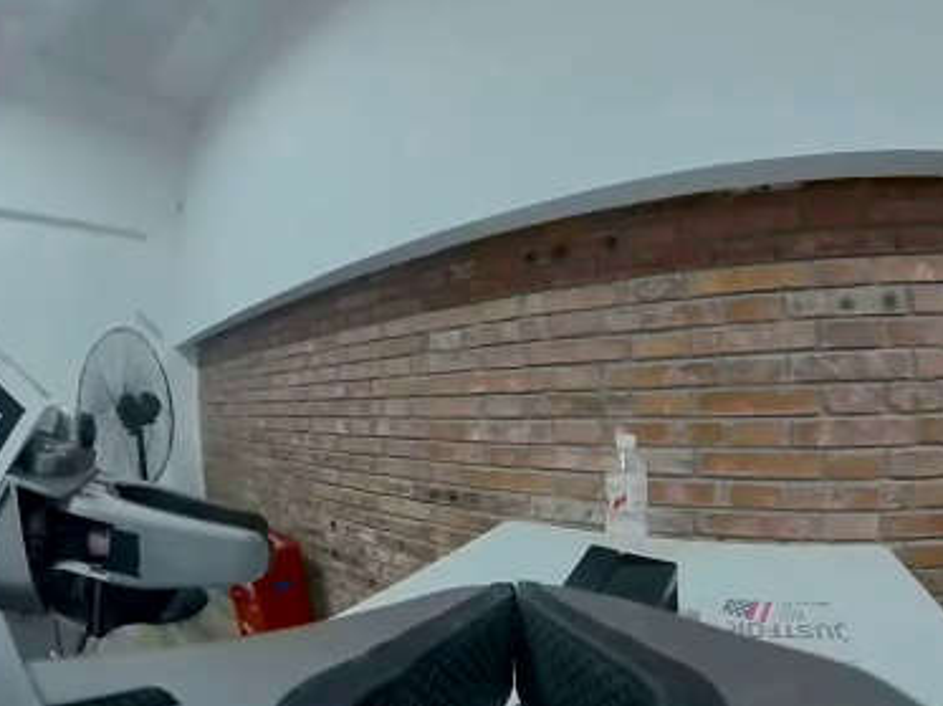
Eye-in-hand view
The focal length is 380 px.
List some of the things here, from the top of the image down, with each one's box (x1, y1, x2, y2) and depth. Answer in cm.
- clear plastic bottle: [604, 430, 647, 542]; 61.6 cm
- red suitcase: [230, 531, 313, 635]; 120.8 cm
- black box: [564, 544, 678, 612]; 40.2 cm

